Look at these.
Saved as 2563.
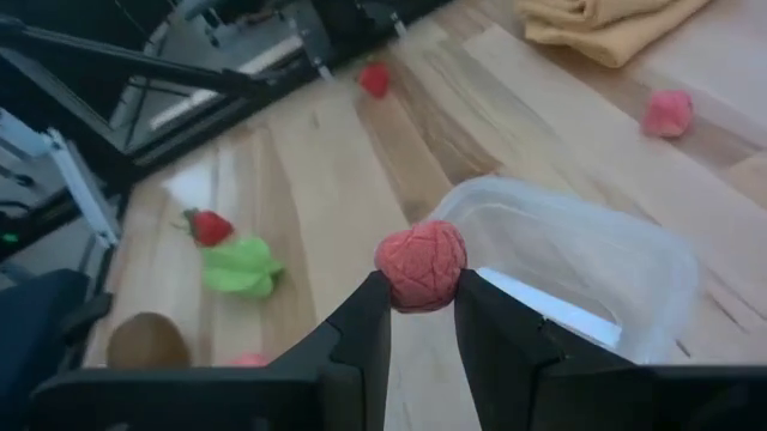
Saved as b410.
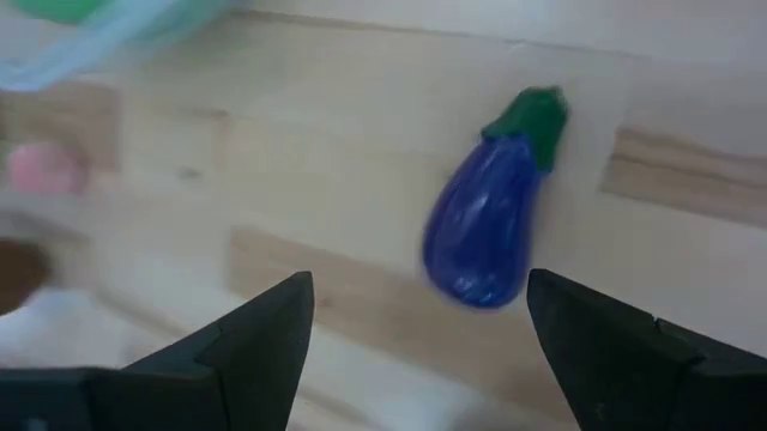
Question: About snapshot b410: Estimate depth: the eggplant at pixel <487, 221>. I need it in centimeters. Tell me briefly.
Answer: 11.8 centimeters from the camera.

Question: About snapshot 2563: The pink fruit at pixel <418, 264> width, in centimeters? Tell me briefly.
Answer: Something like 2.2 centimeters.

